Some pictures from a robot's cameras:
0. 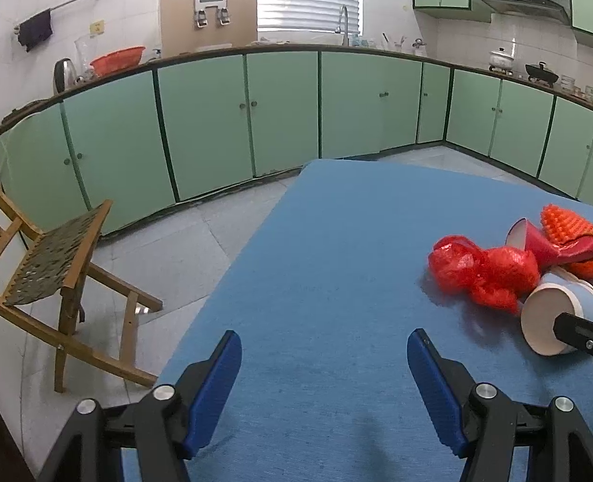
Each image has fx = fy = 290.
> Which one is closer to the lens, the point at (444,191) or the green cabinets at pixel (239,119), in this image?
point at (444,191)
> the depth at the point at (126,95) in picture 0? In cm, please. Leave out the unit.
99.5
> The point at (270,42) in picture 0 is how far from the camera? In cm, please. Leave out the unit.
134.5
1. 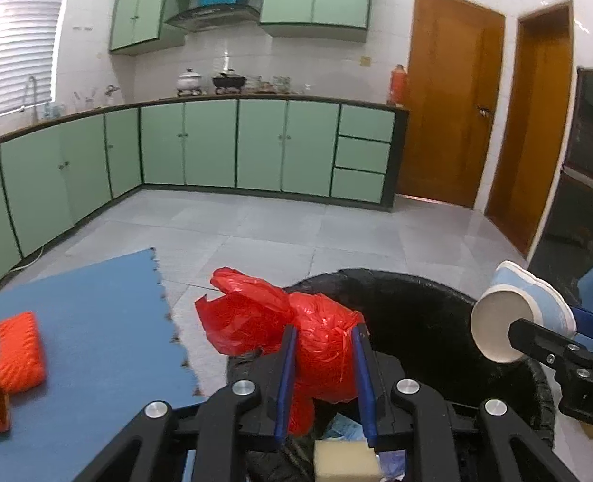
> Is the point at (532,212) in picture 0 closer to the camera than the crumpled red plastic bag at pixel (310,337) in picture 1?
Nope.
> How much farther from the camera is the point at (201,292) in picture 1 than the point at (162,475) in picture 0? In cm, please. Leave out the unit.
110.8
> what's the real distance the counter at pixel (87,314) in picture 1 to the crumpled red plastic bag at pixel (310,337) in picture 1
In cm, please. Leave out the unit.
33.7
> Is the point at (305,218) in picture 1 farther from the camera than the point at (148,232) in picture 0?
Yep.
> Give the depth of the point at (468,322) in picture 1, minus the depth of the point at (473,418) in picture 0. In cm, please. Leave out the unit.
27.8
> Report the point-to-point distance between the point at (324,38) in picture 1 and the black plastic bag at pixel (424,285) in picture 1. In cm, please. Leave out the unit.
239.5
